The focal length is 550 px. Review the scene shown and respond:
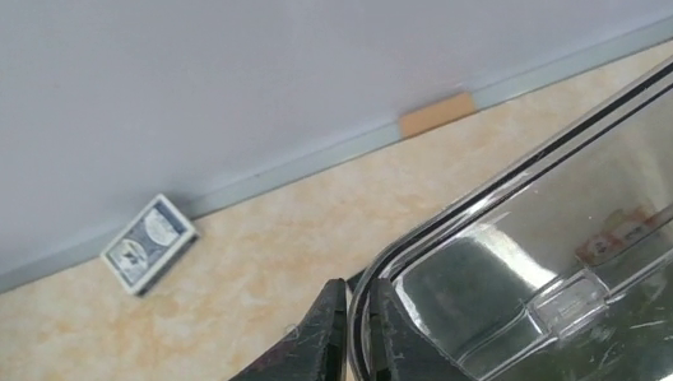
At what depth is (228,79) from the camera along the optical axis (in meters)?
0.474

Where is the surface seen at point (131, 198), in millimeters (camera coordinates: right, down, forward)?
(-212, 9, 589)

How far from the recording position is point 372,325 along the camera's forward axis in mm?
109

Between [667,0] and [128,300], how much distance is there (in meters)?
0.600

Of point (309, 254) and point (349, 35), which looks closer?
point (349, 35)

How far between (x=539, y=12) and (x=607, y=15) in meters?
0.076

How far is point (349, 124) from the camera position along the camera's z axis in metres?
0.562

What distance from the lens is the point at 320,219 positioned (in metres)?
0.536

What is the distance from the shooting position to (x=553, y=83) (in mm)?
518

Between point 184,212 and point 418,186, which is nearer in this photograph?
point 418,186

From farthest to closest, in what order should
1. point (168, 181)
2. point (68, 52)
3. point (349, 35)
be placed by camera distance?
point (168, 181) → point (349, 35) → point (68, 52)

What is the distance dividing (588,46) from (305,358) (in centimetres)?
52.7

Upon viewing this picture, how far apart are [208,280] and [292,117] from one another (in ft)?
0.590

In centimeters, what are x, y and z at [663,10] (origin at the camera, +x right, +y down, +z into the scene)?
(31.2, -17.2, 50.9)

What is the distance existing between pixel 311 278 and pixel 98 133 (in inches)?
8.89

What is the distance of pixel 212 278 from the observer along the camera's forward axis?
548 millimetres

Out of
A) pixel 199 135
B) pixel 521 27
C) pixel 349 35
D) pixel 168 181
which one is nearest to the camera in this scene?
pixel 349 35

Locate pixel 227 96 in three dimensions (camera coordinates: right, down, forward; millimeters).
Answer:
(-94, -81, 490)

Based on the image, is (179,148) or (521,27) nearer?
(521,27)

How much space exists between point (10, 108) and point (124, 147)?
0.095 meters

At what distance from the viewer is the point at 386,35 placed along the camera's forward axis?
46.8cm

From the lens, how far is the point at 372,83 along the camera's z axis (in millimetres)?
518

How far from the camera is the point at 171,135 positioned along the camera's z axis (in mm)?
520
